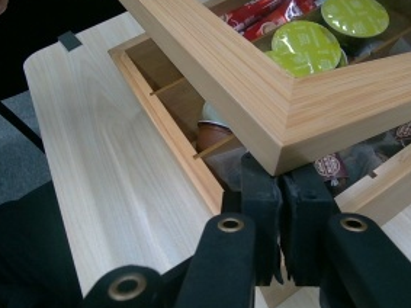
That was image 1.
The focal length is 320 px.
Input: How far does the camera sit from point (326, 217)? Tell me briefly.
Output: Roughly 7.1 cm.
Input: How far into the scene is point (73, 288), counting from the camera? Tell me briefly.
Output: Its depth is about 31.1 cm.
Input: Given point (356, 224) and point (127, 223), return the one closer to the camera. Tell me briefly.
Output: Pretty sure it's point (356, 224).
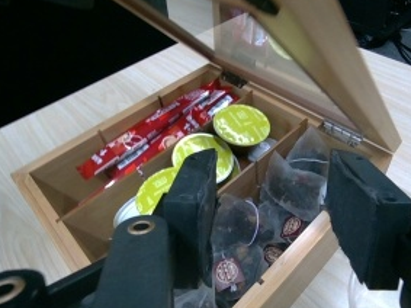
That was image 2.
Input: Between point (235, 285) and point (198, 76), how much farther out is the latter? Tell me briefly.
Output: Roughly 15.2 cm farther from the camera.
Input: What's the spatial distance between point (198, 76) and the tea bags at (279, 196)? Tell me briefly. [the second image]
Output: My estimate is 18.1 cm.
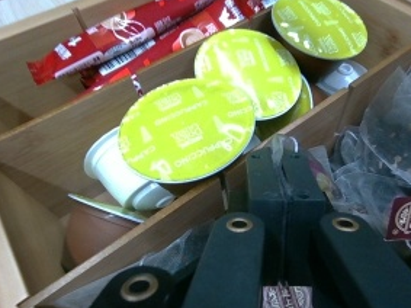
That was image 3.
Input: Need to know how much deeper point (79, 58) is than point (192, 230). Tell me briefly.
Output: Roughly 3.9 cm farther from the camera.
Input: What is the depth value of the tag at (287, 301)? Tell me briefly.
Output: 8.2 cm or so.
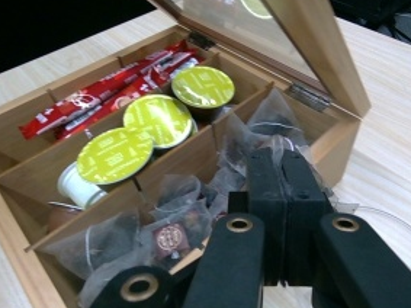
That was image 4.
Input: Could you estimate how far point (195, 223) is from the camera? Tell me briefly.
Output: It's 20.9 cm away.
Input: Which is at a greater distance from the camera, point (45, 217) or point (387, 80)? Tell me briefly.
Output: Probably point (387, 80).
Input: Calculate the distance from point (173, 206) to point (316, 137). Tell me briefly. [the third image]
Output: 7.3 cm or so.
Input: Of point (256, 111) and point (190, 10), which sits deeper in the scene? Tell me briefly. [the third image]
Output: Point (190, 10) lies farther out.
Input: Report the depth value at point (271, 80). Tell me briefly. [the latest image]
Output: Depth: 26.7 cm.
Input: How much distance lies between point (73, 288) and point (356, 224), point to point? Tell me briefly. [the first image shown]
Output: It comes to 30.9 cm.
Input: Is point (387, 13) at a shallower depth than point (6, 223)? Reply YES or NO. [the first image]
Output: YES
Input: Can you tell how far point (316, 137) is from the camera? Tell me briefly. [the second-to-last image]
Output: I'd estimate 14.0 cm.
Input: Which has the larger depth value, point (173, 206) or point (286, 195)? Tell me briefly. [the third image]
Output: Point (173, 206) is farther.
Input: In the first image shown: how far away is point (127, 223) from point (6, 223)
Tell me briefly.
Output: My estimate is 18.7 cm.
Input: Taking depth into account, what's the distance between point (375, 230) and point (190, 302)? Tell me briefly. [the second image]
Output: 15.7 cm or so.
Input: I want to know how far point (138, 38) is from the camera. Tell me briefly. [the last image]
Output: 49.2 cm from the camera.
